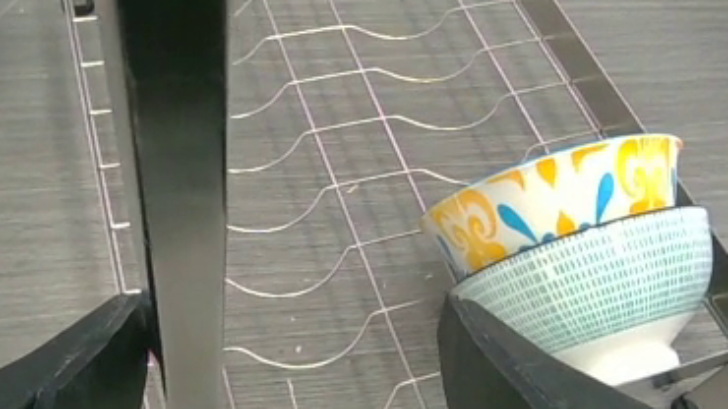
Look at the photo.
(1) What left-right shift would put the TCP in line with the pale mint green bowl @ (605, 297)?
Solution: Right by 11.7 cm
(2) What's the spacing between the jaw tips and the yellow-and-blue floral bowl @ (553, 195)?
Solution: 18.7 cm
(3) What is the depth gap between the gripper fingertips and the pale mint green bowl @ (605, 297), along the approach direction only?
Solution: 8.5 cm
